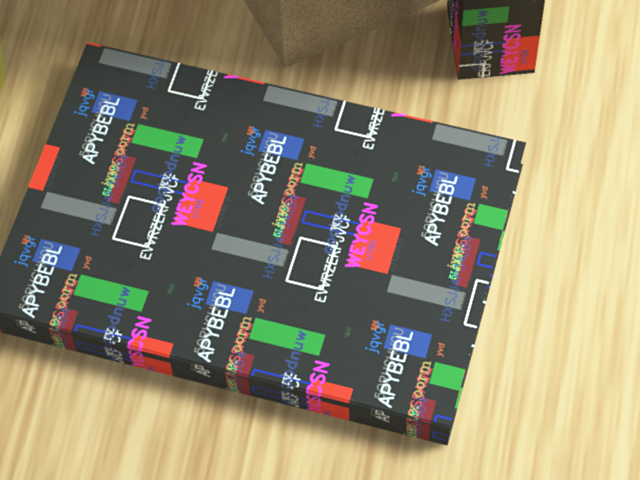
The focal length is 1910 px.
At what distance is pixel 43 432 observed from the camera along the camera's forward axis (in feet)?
2.861

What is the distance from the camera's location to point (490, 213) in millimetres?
897

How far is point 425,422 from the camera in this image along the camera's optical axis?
2.784 ft

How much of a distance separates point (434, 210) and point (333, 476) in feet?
0.444

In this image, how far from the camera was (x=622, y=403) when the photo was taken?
2.864 feet

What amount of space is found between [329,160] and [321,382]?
116mm

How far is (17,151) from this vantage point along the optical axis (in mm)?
943

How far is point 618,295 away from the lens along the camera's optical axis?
899 mm

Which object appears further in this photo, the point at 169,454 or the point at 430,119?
the point at 430,119

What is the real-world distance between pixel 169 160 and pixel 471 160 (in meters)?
0.144

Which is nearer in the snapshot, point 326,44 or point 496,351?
point 496,351

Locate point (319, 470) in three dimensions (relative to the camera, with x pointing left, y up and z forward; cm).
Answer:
(0.0, -10.4, 86.1)

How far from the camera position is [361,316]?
0.873 m

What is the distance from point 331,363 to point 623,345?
13.8cm

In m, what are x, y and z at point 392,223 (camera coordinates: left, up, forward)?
(-0.034, 0.008, 0.895)

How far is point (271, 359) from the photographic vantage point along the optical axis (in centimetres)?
86.3

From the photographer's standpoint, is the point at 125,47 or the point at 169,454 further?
the point at 125,47

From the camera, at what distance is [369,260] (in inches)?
34.89

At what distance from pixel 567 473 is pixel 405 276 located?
116mm

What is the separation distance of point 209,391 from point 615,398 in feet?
0.612

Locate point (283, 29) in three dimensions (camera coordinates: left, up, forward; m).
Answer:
(0.018, 0.103, 0.933)
